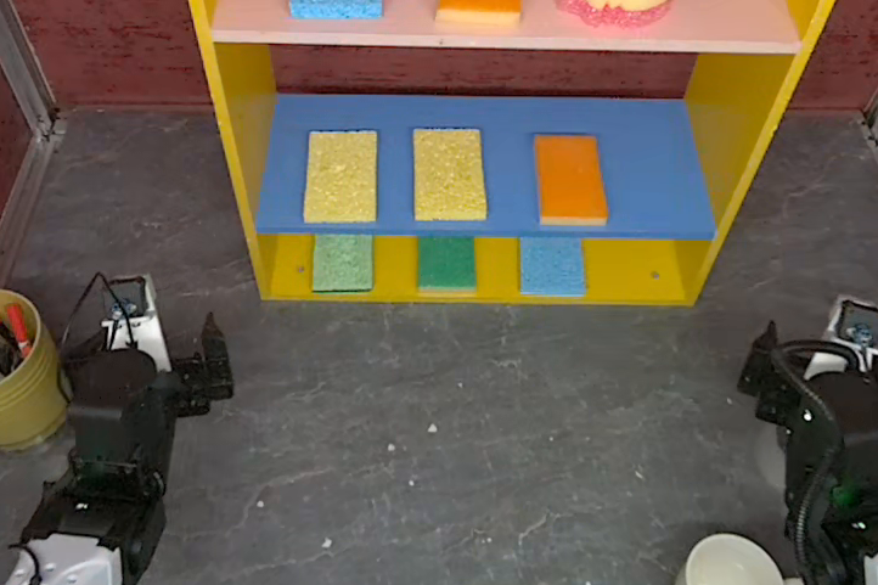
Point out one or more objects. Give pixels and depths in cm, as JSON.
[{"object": "tan sponge", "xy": [570, 172], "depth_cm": 97.0}, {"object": "tan sponge green scrub back", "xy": [448, 263], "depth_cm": 104.4}]
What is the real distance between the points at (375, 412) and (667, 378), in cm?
32.6
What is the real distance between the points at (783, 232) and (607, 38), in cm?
51.6
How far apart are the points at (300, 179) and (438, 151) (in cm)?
15.6
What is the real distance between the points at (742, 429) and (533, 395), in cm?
22.6
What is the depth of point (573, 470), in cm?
91.3
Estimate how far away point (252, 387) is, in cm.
97.2
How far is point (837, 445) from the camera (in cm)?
64.8
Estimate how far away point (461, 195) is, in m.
0.94
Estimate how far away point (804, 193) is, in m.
1.16
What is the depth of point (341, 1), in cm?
72.9
